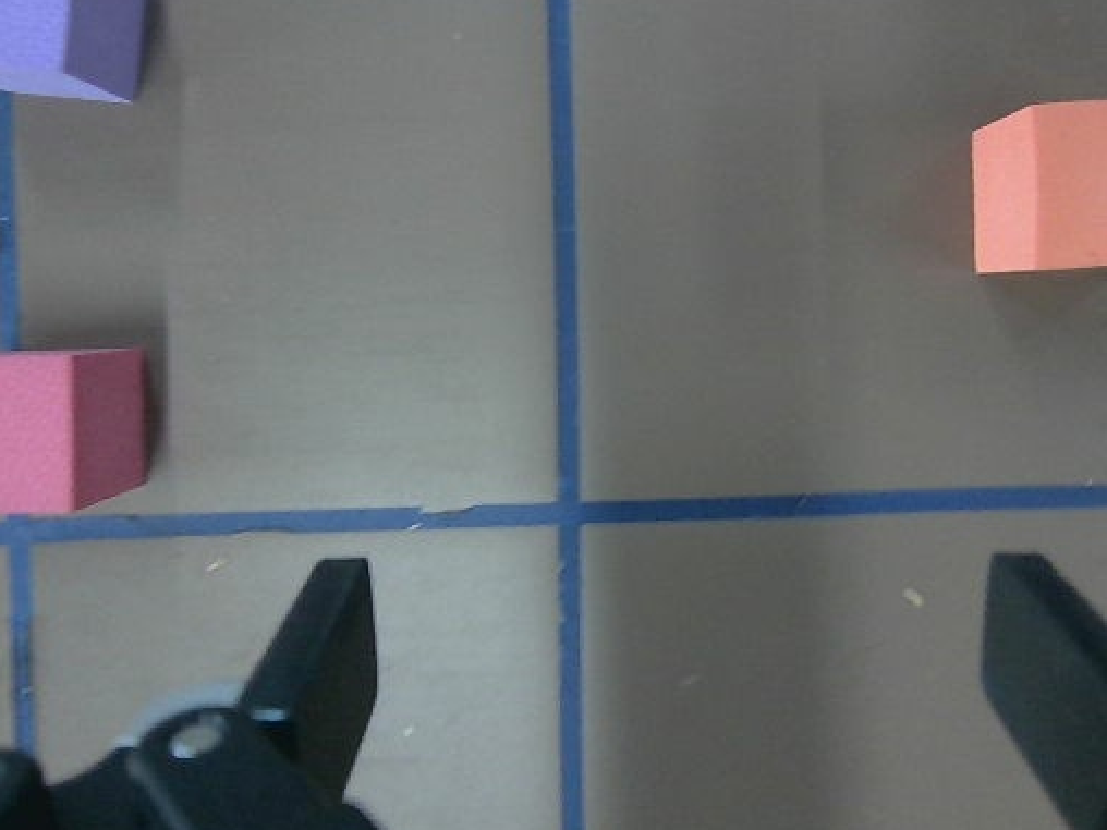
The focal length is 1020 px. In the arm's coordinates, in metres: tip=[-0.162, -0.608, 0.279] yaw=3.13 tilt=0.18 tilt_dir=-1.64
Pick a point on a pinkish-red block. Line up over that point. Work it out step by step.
Pinkish-red block: pixel (31, 432)
Where the gripper would land: (641, 406)
Error right in the image ~ -0.230 m
Error up in the image ~ -0.002 m
Image right, in the arm's axes = (cos(yaw), sin(yaw)) = (cos(3.13), sin(3.13)) = (-1.000, 0.012)
Image up, in the arm's axes = (-sin(yaw), cos(yaw)) = (-0.012, -1.000)
Move = error right * image right + error up * image up = -0.230 * (-1.000, 0.012) + (-0.002) * (-0.012, -1.000) = (0.230, -0.001) m
Goal = tip + move = (-0.162, -0.608) + (0.230, -0.001) = (0.068, -0.609) m
Length of the move = sqrt(0.230**2 + (-0.001)**2) = 0.230 m
Lined up before the move (within 0.02 m)? 0.230 >= 0.02, so no
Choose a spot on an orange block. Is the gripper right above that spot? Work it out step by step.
Orange block: pixel (1088, 181)
Where the gripper would land: (641, 406)
Error right in the image ~ 0.165 m
Error up in the image ~ 0.086 m
Image right, in the arm's axes = (cos(yaw), sin(yaw)) = (cos(3.13), sin(3.13)) = (-1.000, 0.012)
Image up, in the arm's axes = (-sin(yaw), cos(yaw)) = (-0.012, -1.000)
Move = error right * image right + error up * image up = 0.165 * (-1.000, 0.012) + 0.086 * (-0.012, -1.000) = (-0.166, -0.084) m
Goal = tip + move = (-0.162, -0.608) + (-0.166, -0.084) = (-0.328, -0.692) m
Length of the move = sqrt((-0.166)**2 + (-0.084)**2) = 0.186 m
Lined up (within 0.02 m)? 0.186 >= 0.02, so no
